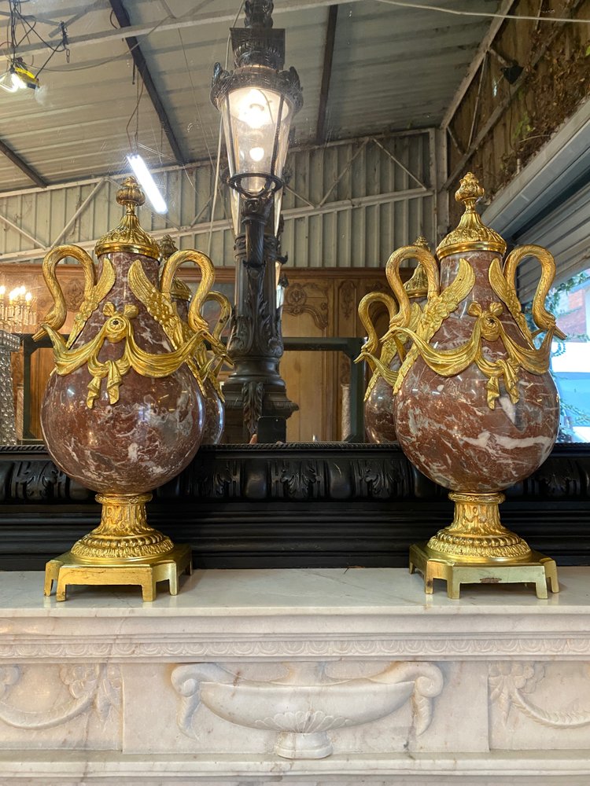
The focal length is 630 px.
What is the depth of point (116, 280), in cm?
88.0
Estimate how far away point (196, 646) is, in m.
0.821
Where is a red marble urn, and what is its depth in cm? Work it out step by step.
Location: (476, 387)
Edges: (470, 174), (479, 579)
Size in pixels = √((479 − 470)² + (579 − 174)²) = 405 px
Real size ≈ 54.2 cm
Distance = focal length × real size / size in pixels = 630 × 54.2 / 405 = 84.3 cm
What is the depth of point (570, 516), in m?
1.007
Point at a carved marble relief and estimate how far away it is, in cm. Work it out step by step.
Location: (306, 702)
Edges: (178, 702), (440, 690)
Size in pixels = √((440 − 178)² + (702 − 690)²) = 262 px
Real size ≈ 34.0 cm
Distance = focal length × real size / size in pixels = 630 × 34.0 / 262 = 81.8 cm
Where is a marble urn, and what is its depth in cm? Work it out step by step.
Location: (123, 401)
Edges: (117, 583), (130, 178)
Size in pixels = √((130 − 117)² + (583 − 178)²) = 405 px
Real size ≈ 53.8 cm
Distance = focal length × real size / size in pixels = 630 × 53.8 / 405 = 83.7 cm
